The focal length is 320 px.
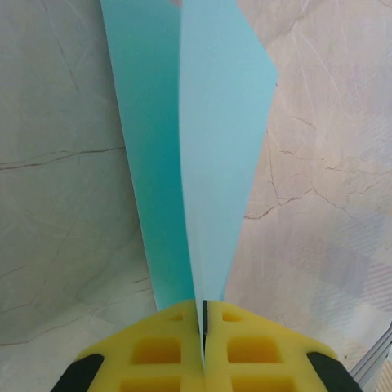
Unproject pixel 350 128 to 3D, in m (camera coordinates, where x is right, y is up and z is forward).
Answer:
(0.097, 0.042, 0.199)

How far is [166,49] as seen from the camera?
0.093m

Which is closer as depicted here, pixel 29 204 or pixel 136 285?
pixel 29 204

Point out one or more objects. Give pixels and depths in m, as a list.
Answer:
- paper (222,147): 0.121 m

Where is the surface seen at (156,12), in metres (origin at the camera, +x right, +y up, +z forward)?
(-0.011, 0.051, 0.088)

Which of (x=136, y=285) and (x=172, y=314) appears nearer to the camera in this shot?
(x=172, y=314)

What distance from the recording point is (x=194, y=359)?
6.0 cm

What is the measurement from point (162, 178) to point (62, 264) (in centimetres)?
4.0

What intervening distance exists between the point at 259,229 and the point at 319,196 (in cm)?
6.1

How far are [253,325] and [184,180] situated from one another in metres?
0.056

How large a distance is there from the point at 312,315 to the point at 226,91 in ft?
0.668

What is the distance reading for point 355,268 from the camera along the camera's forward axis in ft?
0.966

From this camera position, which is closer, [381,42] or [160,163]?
[160,163]

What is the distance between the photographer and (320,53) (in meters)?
0.153

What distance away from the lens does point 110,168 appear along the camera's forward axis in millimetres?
93

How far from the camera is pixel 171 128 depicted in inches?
4.01

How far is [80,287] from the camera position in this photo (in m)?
0.098

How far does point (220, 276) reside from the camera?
144mm
